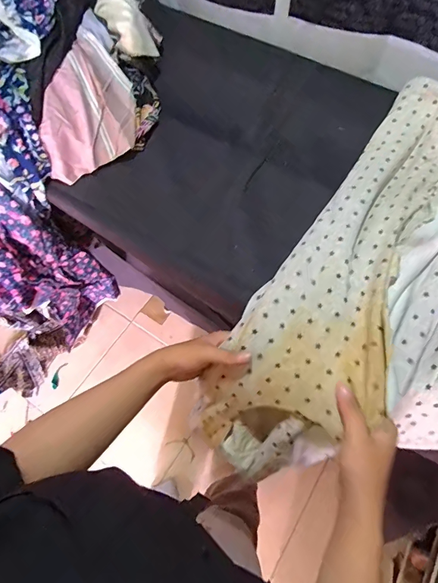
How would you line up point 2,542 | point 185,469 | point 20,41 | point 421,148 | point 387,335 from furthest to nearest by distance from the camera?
1. point 185,469
2. point 421,148
3. point 20,41
4. point 387,335
5. point 2,542

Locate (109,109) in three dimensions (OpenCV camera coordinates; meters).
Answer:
(-0.166, -0.278, 0.564)

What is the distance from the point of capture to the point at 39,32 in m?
0.517

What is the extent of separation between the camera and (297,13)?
0.766m

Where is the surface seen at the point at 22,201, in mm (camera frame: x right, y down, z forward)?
(-285, -131, 548)

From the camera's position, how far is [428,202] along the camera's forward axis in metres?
0.532

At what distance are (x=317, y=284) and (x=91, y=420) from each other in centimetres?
30.2

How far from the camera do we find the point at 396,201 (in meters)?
0.517

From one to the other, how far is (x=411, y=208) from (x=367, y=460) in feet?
1.073

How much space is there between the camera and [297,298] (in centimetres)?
45.7

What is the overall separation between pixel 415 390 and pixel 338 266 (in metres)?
0.167

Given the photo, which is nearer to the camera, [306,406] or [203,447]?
[306,406]

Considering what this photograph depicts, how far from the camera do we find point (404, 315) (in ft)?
1.484

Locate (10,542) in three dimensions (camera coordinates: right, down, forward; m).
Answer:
(-0.181, 0.218, 0.350)

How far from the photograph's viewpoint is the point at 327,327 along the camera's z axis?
44.5 cm

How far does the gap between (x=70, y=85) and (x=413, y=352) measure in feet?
1.894

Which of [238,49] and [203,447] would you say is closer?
[238,49]

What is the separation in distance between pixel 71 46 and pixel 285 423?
0.604m

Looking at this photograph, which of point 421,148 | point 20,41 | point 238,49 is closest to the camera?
point 20,41

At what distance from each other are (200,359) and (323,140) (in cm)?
44.0

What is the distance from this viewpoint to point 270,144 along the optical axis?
0.607 metres

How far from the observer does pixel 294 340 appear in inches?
17.53
